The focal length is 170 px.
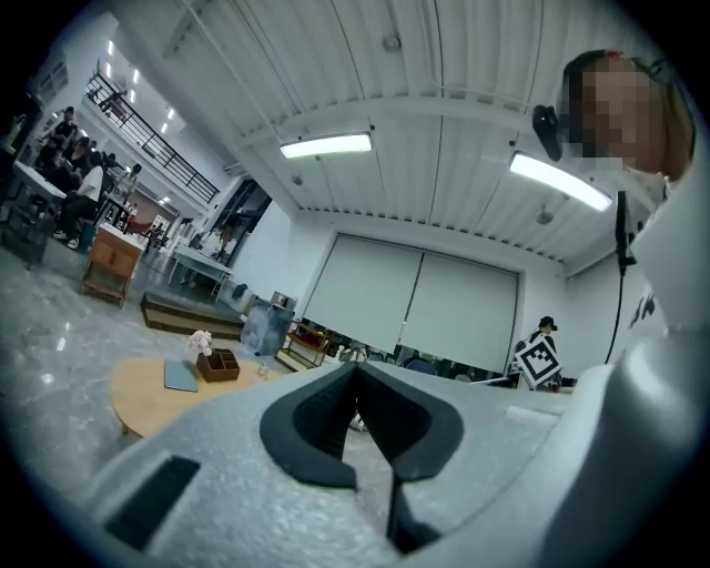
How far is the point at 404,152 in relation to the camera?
5.339 feet

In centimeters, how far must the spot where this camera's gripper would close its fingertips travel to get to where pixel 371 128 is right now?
215.6

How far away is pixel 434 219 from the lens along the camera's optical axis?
2.49 m

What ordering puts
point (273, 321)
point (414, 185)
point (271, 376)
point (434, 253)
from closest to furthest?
point (271, 376), point (414, 185), point (273, 321), point (434, 253)

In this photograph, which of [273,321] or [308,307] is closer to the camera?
[273,321]

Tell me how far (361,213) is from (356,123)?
68.02 inches

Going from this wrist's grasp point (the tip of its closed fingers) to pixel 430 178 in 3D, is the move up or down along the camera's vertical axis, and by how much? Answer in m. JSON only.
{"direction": "up", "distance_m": 1.304}

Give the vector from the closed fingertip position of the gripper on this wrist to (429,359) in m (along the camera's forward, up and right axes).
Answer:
(2.208, -1.225, 1.148)

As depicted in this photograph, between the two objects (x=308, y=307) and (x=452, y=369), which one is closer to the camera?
(x=452, y=369)

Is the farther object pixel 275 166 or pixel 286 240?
pixel 286 240

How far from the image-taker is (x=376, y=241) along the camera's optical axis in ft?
10.46

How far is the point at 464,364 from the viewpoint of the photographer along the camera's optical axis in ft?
6.95

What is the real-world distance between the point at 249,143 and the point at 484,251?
13.192 feet

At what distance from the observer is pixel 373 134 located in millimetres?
1535

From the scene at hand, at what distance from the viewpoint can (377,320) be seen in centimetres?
266.8

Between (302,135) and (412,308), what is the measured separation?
9.782 feet

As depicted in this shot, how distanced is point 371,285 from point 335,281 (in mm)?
684

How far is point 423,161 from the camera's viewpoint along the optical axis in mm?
1638

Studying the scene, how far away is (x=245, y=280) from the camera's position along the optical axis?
3.50 meters

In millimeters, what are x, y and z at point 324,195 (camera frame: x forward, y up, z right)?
(2930, 1540, -577)

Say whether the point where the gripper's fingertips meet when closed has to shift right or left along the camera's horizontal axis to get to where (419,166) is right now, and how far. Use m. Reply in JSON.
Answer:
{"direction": "right", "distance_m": 0.770}

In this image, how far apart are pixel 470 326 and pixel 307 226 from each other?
11.960 ft

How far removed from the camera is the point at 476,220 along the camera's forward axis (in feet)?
6.93

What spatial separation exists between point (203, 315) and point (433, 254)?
3.94 meters

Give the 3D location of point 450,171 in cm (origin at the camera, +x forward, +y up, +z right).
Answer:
(160.3, 124.2, 111.4)

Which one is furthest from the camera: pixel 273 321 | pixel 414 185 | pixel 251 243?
pixel 251 243

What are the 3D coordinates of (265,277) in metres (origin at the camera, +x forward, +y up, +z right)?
(3.334, -0.003, -1.917)
